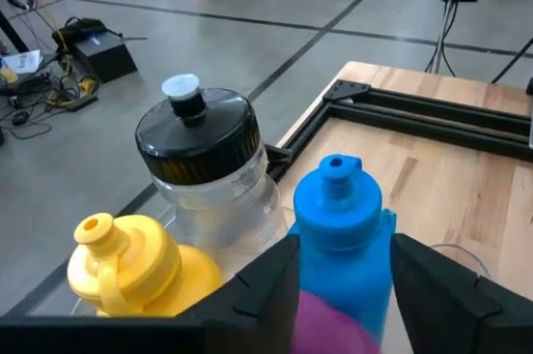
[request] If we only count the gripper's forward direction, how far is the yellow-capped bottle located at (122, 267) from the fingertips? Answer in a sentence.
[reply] The along-axis distance from the fingertips to the yellow-capped bottle located at (122, 267) works out to 33 mm.
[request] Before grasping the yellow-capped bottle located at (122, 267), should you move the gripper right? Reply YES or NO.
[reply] NO
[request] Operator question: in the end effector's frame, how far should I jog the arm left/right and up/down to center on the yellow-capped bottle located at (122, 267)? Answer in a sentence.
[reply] The alignment correction needed for the yellow-capped bottle located at (122, 267) in the gripper's own frame is 98 mm left and 30 mm down.
